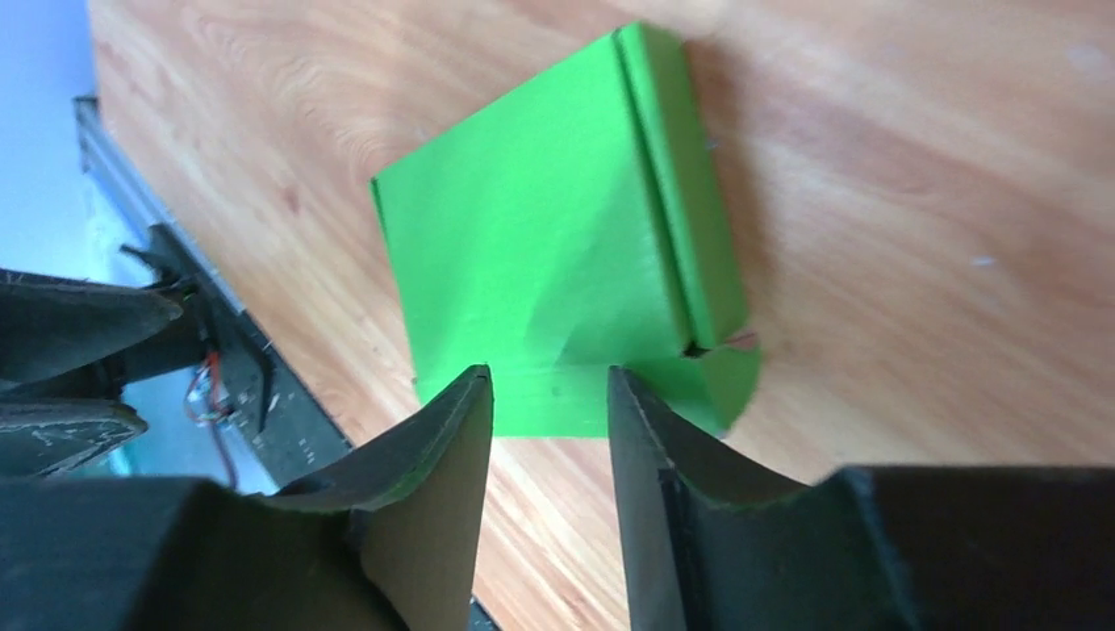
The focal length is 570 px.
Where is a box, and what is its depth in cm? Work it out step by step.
Location: (539, 250)
Endpoints: (520, 85), (603, 438)
Span in pixels = sqrt((603 - 520)^2 + (438 - 85)^2) = 363 px
Real span ≈ 10.1 cm
Distance = focal length * real span / span in pixels = 570 * 10.1 / 363 = 15.9 cm
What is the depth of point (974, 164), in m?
0.12
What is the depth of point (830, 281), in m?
0.14
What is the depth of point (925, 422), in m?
0.13
